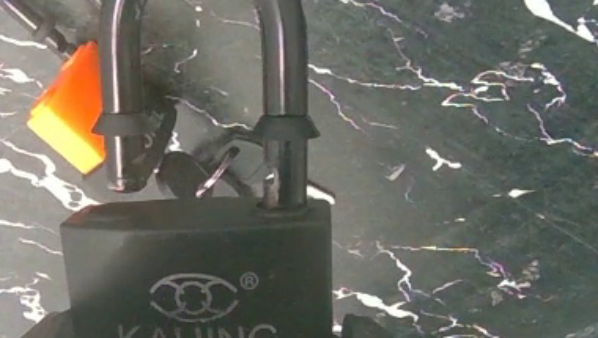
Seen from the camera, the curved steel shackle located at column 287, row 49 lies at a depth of 12.0 cm.
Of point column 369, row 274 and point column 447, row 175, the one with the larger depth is point column 369, row 274.
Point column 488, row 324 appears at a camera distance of 34.5 cm.
